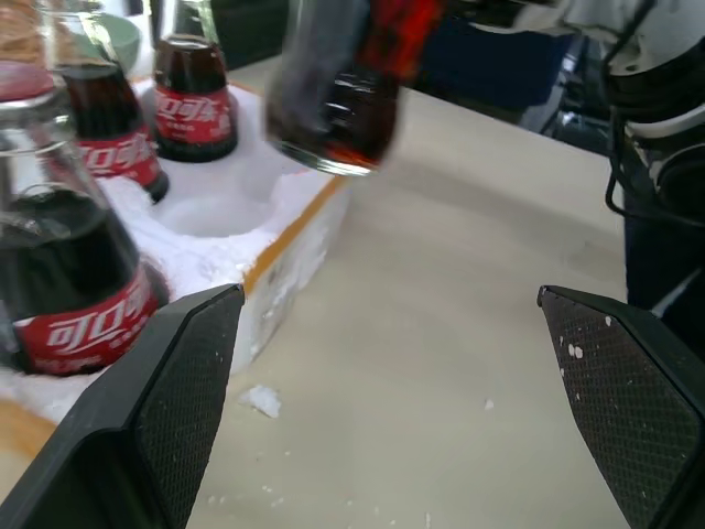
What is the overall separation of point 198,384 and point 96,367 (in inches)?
4.53

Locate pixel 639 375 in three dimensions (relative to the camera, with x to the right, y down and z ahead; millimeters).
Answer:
(45, 17, 67)

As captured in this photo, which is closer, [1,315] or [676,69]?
[1,315]

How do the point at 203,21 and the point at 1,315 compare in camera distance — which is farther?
the point at 203,21

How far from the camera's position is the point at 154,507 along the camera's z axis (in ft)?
0.202

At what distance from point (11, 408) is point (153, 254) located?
0.081 m

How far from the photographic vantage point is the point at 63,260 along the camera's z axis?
0.464ft

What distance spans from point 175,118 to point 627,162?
33.0 centimetres

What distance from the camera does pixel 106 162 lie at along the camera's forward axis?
23.2 cm

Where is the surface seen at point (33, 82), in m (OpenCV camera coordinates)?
(-0.091, -0.052, 0.122)

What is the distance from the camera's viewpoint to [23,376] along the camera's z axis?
148 millimetres

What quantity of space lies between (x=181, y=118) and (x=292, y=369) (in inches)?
7.10

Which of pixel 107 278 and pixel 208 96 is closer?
pixel 107 278

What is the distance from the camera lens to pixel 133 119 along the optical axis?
23.7 centimetres

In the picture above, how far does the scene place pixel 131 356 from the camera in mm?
67

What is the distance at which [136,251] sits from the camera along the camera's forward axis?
0.556ft

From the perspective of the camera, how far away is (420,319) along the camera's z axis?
31.9 centimetres
